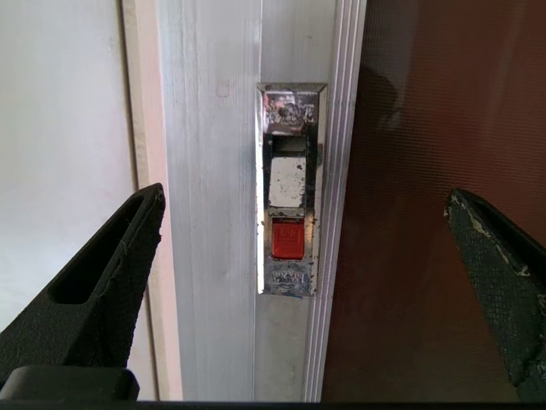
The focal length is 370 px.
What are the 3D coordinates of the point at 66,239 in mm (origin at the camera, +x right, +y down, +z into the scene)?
(-252, 42, 446)

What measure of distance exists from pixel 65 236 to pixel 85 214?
0.144 feet

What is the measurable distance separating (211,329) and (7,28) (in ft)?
1.273

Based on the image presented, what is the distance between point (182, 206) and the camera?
15.7 centimetres

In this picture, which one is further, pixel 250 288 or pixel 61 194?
pixel 61 194

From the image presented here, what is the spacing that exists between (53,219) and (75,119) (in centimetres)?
12.9

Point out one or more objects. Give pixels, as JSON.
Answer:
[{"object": "latch", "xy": [289, 191]}]

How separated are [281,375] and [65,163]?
1.185ft

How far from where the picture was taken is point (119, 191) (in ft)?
1.365

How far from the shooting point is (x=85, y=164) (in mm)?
413

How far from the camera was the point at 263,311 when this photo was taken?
0.553 feet

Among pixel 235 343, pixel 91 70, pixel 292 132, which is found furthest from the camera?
pixel 91 70

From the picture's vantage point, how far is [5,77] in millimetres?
390

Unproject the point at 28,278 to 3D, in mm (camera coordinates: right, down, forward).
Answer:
(-316, 94, 472)

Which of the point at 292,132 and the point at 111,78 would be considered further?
the point at 111,78

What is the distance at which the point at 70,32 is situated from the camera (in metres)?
0.364

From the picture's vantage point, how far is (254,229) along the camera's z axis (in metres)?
0.157

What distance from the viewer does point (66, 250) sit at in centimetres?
45.1
